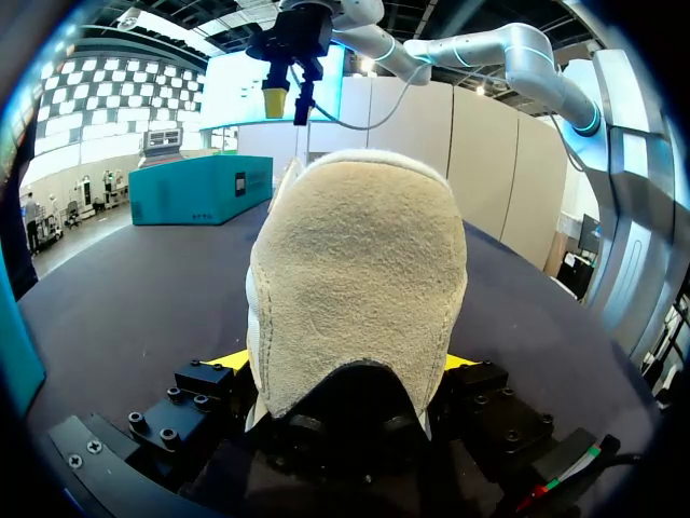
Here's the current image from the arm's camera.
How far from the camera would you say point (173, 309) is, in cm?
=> approximately 16.4 centimeters
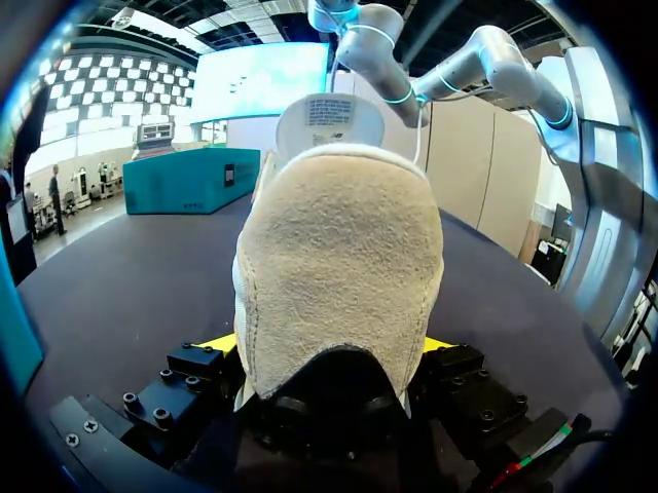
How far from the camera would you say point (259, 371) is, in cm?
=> approximately 6.3 centimeters
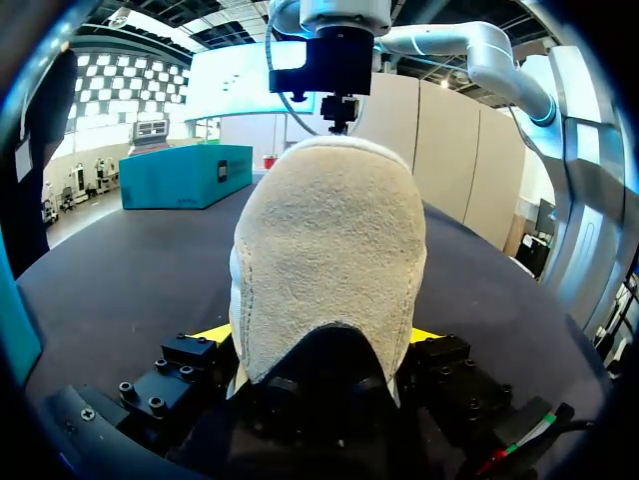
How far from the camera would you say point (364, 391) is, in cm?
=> approximately 5.3 centimeters
